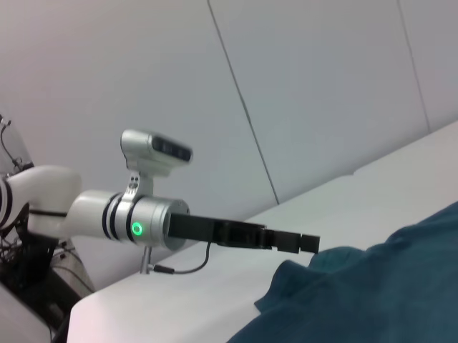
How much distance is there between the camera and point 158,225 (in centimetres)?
47.4

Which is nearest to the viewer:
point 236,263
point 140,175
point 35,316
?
point 140,175

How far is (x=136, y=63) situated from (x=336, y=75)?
1.312ft

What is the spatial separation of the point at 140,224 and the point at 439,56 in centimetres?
77.8

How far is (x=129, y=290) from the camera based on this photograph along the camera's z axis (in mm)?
775

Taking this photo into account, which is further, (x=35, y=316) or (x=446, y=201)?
(x=35, y=316)

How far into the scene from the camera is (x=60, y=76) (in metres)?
0.76

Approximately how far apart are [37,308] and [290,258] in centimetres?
143.0

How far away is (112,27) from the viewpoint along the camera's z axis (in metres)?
0.76

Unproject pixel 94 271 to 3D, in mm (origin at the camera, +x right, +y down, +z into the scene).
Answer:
(-268, 191, 842)

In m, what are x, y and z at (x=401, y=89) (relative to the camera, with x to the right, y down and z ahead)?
(0.361, -0.180, 0.935)

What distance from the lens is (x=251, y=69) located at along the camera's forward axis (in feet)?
2.76

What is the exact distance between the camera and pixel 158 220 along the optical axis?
1.558 ft

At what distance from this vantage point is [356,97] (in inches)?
35.92

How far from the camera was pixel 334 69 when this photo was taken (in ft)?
2.91

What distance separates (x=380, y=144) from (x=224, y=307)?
1.783ft

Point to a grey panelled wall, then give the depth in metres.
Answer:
(300, 85), 0.875 metres

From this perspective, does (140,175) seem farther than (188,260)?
No
